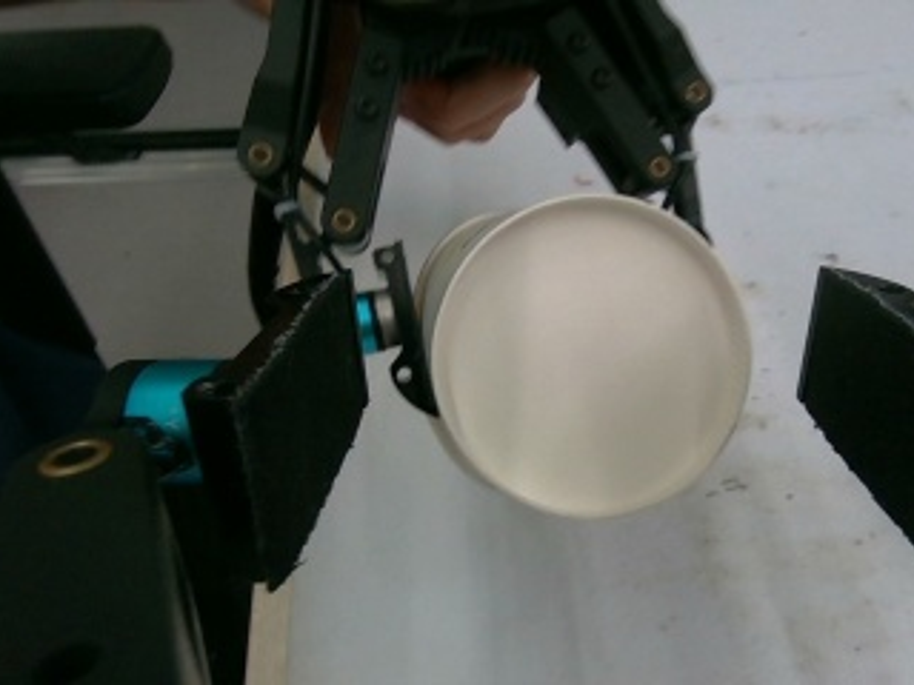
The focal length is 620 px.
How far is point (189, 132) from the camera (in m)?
1.390
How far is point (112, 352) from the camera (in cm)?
104.3
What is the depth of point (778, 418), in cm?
25.4
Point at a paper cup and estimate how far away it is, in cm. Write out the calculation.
Pixel: (581, 315)
Edges: (564, 198), (611, 514)
Size in the image = √((611 - 564)² + (514 - 198)²) = 319 px
Physical size ≈ 5.0 cm
Distance = focal length × physical size / size in the image = 620 × 5.0 / 319 = 9.7 cm
